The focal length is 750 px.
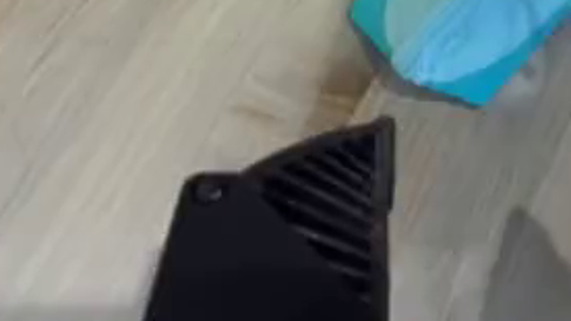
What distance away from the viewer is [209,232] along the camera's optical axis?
0.137 metres

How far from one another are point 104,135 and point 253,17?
3.22 inches

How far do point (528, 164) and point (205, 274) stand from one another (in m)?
0.247

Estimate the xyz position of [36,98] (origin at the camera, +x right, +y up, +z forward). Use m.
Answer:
(-0.098, 0.025, 0.317)

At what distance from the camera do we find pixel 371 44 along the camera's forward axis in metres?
0.345

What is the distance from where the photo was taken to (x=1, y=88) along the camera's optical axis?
316 millimetres

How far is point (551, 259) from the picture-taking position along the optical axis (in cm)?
33.0

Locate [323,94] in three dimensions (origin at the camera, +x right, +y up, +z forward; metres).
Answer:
(0.017, 0.029, 0.335)

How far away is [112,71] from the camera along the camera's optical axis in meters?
0.324

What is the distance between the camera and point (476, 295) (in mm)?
320

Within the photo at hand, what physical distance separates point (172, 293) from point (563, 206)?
0.258m

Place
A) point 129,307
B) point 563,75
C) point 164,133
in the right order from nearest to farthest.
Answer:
point 129,307
point 164,133
point 563,75

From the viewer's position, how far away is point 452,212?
0.329 metres

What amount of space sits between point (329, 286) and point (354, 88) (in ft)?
0.734

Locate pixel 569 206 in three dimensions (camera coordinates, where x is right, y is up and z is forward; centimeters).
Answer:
(13.2, -2.2, 33.8)

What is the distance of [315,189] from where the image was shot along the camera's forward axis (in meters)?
0.155

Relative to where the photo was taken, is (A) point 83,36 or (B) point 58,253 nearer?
(B) point 58,253

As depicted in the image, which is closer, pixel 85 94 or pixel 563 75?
pixel 85 94

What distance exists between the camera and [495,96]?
1.141ft

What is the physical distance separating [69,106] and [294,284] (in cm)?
21.7

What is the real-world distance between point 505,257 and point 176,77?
0.533ft

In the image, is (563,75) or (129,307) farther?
(563,75)

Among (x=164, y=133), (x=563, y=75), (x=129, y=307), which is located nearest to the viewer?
(x=129, y=307)
